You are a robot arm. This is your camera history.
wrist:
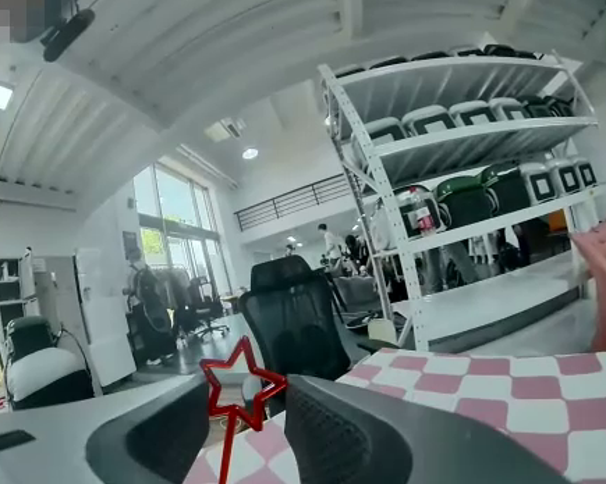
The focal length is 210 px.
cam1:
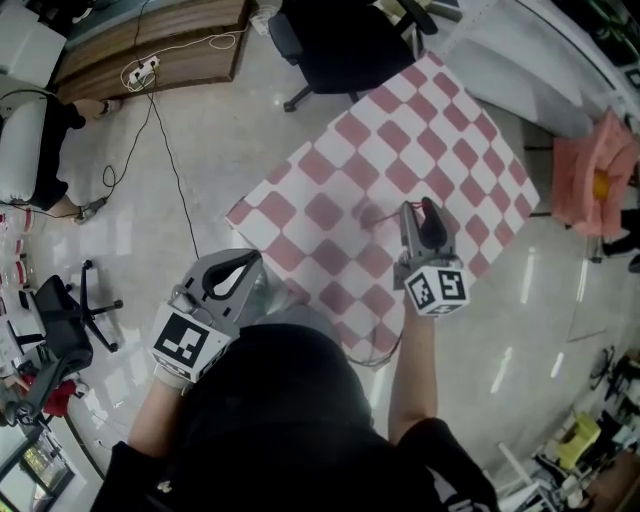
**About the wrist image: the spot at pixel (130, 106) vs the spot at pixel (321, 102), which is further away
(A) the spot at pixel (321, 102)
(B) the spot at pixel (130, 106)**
A

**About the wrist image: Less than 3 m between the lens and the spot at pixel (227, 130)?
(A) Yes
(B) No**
B

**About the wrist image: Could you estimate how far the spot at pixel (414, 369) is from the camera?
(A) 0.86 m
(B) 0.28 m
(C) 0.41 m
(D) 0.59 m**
C

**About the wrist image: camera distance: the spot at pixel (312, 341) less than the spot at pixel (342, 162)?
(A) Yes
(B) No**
A

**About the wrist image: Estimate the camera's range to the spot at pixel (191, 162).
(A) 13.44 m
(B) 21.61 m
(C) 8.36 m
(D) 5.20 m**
D

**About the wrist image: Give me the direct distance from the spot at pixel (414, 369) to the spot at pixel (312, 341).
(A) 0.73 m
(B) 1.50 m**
A

